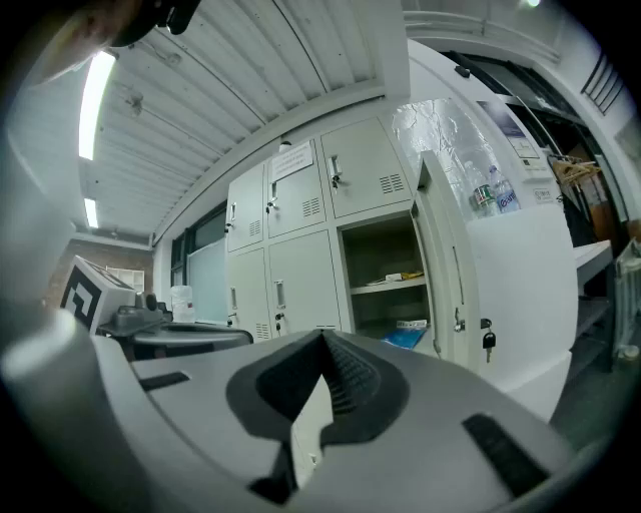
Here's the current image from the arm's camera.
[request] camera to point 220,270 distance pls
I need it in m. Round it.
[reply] Close to 2.06 metres.
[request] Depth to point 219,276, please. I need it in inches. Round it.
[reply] 81 inches.
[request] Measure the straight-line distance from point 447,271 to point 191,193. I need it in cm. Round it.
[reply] My estimate is 303 centimetres.
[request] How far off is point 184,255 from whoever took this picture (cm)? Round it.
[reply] Maybe 245 centimetres.
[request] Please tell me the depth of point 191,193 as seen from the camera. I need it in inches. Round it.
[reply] That's 74 inches.
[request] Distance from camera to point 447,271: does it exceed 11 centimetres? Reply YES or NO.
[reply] YES
